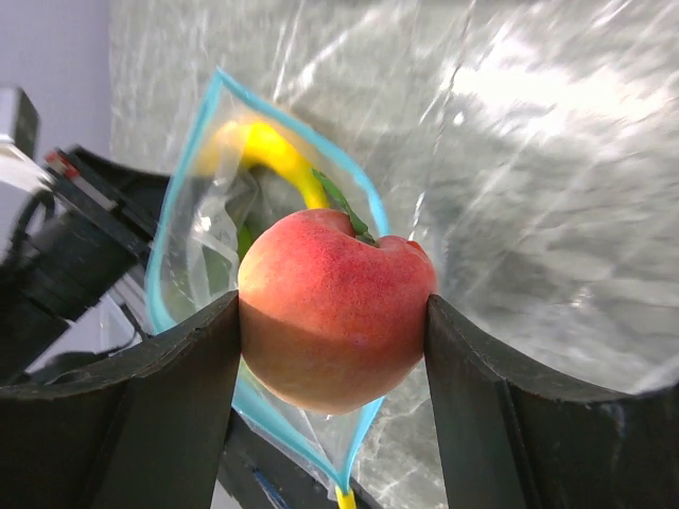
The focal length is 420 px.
| point (503, 487) depth | 7.2 cm. |
| point (523, 111) range from camera | 18.8 cm. |
| point (81, 393) camera depth | 6.1 cm. |
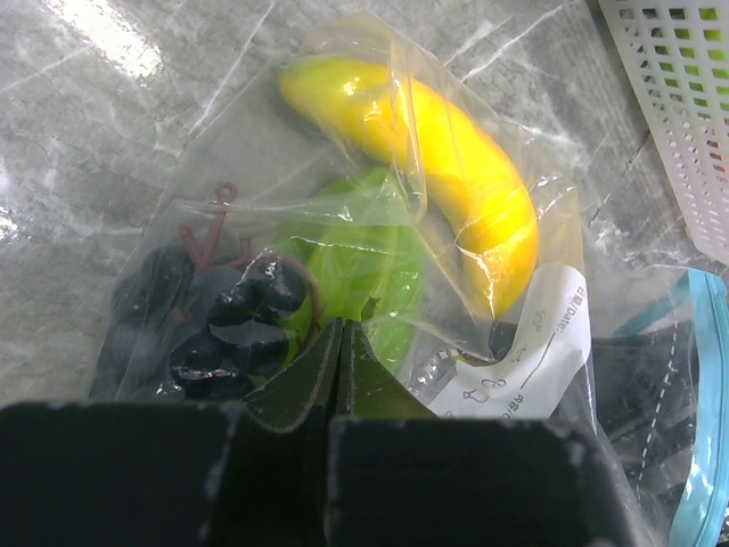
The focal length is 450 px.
| point (134, 213) depth | 15.1 cm. |
| point (466, 56) range from camera | 20.0 cm. |
| point (414, 37) camera depth | 18.5 cm. |
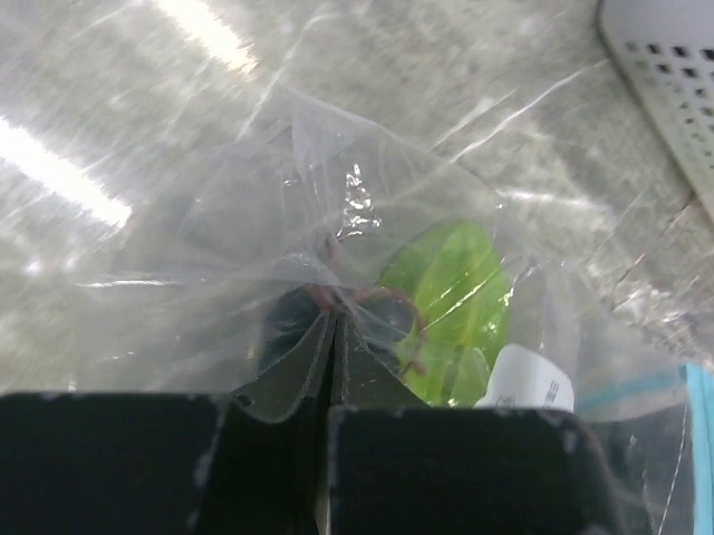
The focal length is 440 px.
| point (257, 385) depth | 8.5 cm. |
| point (152, 115) range from camera | 15.8 cm. |
| point (51, 78) camera depth | 14.5 cm. |
